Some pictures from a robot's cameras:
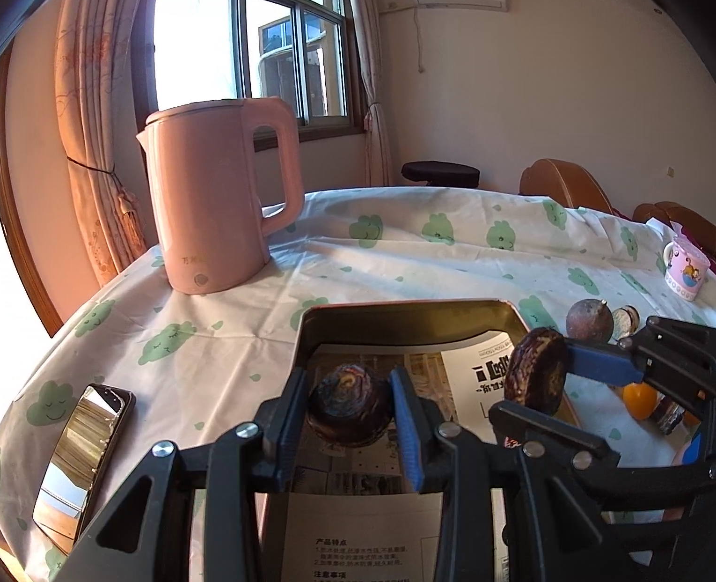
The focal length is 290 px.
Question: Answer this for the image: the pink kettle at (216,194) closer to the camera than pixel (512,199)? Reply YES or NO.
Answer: YES

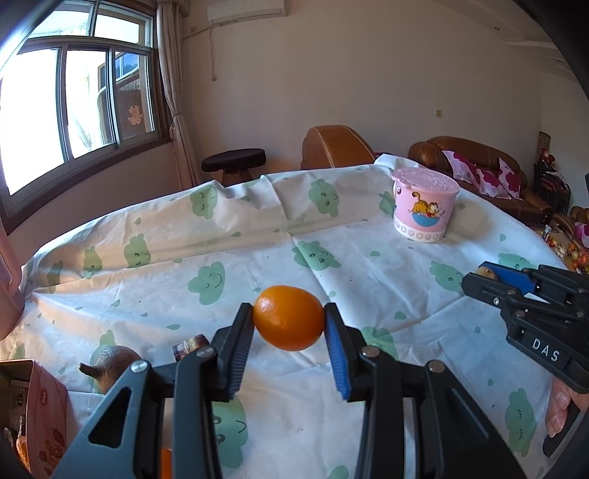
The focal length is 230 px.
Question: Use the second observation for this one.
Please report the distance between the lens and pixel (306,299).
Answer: From where the picture was taken, pixel (306,299) is about 11.0 centimeters away.

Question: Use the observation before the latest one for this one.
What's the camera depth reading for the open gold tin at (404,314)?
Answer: The camera is separated from the open gold tin at (404,314) by 19.7 centimeters.

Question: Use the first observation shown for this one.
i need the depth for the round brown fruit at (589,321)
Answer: The range from the camera to the round brown fruit at (589,321) is 18.0 centimeters.

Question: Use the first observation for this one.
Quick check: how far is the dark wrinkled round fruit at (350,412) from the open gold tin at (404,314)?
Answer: Straight-line distance, the dark wrinkled round fruit at (350,412) to the open gold tin at (404,314): 10.5 centimeters.

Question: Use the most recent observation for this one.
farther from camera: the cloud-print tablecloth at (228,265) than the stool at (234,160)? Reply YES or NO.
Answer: NO

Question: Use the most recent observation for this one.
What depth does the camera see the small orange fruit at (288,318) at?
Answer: Looking through the camera, the small orange fruit at (288,318) is about 10.3 centimeters away.

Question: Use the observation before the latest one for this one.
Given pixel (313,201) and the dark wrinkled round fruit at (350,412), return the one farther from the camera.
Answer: Between the dark wrinkled round fruit at (350,412) and pixel (313,201), the one that lies farther from the camera is pixel (313,201).

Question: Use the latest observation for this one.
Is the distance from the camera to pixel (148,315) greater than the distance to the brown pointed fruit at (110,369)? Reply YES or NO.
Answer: YES

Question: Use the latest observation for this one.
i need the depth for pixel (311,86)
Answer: Pixel (311,86) sits 181.6 centimeters from the camera.

